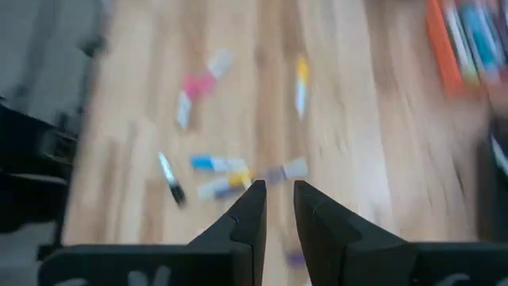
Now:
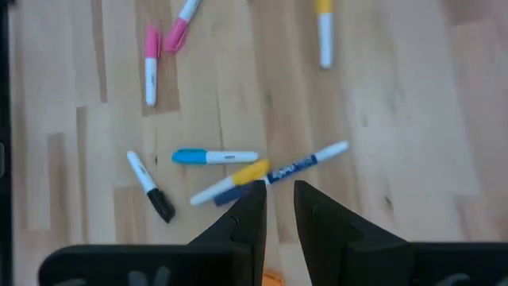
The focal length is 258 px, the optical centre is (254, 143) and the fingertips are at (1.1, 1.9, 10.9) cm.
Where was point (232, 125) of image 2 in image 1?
[233, 144]
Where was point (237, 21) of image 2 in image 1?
[247, 78]
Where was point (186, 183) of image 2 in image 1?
[197, 179]
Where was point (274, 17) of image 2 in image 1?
[270, 79]
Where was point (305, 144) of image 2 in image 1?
[279, 161]
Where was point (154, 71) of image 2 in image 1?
[188, 104]
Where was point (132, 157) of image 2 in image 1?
[161, 156]
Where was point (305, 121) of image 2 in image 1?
[281, 146]
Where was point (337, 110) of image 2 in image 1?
[303, 141]
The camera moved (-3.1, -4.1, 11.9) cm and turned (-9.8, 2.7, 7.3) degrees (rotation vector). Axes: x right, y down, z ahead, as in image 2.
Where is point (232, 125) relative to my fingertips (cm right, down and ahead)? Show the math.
In image 1: (233, 144)
Lens distortion: small
Without the rotation = (233, 144) rotated by (9.8, -2.7, -7.3) degrees = (218, 103)
Parallax in y = 103 - 125 = -22 px
Pixels from centre = 103 - 143 = -40 px
Depth = (focal length * move down - pixels from centre * move ahead) / parallax = (258 * (-4.1) - (-40) * 11.9) / (-22) = (-1057.8 - (-476)) / (-22) = -581.8 / (-22) = 26.4 cm
Right of the camera = (x - centre x) * depth / focal length = (232 - 254) * 26.4 / 258 = -2.3 cm
Down from the camera = (y - centre y) * depth / focal length = (125 - 143) * 26.4 / 258 = -1.8 cm
From the fingertips = (right, down, depth) - fingertips = (-2.3, -1.8, 26.4) - (1.1, 1.9, 10.9) = (-3.4, -3.7, 15.5) cm
Between the fingers? no
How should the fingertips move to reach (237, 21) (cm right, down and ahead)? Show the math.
In image 1: (247, 78)
Lens distortion: small
Without the rotation = (247, 78) rotated by (9.8, -2.7, -7.3) degrees = (222, 31)
Parallax in x = 222 - 237 = -15 px
Pixels from centre = 222 - 254 = -32 px
Depth = (focal length * move right - pixels from centre * move ahead) / parallax = (258 * (-3.1) - (-32) * 11.9) / (-15) = (-799.8 - (-380.8)) / (-15) = -419 / (-15) = 27.9 cm
Right of the camera = (x - centre x) * depth / focal length = (237 - 254) * 27.9 / 258 = -1.8 cm
Down from the camera = (y - centre y) * depth / focal length = (21 - 143) * 27.9 / 258 = -13.2 cm
From the fingertips = (right, down, depth) - fingertips = (-1.8, -13.2, 27.9) - (1.1, 1.9, 10.9) = (-2.9, -15.1, 17.0) cm
Between the fingers? no
